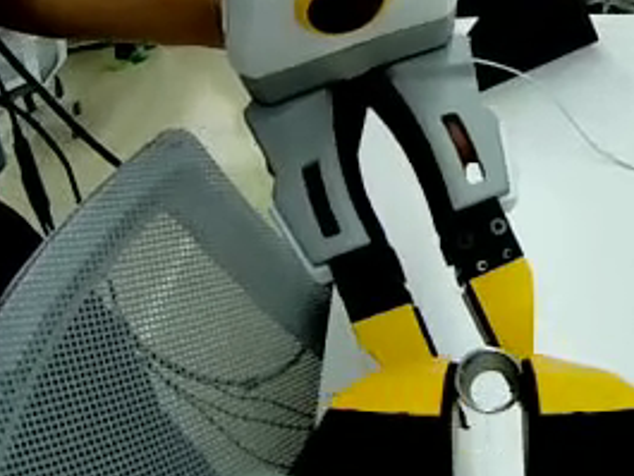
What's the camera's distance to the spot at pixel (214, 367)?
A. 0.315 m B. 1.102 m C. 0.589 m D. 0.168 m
A
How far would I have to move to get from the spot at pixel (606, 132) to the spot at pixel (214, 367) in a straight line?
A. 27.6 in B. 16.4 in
B
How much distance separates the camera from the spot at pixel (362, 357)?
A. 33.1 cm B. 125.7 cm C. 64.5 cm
A
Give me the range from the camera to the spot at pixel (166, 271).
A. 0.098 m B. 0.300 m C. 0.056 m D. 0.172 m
B
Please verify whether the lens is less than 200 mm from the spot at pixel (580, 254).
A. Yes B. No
B
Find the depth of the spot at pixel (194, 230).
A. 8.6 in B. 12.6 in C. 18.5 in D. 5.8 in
B
